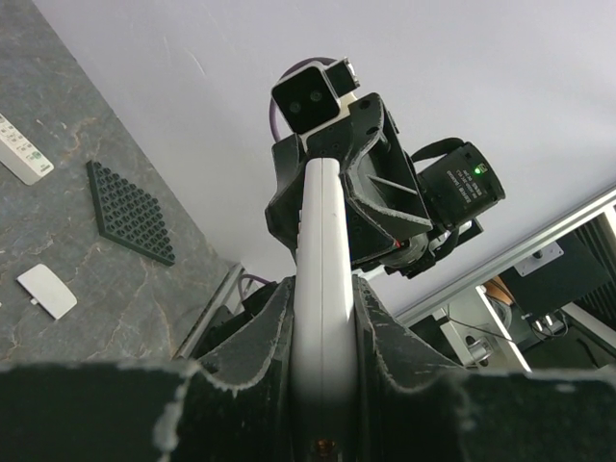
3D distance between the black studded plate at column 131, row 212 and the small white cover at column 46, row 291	21.4 centimetres
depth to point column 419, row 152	35.5 centimetres
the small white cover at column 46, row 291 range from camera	38.5 centimetres
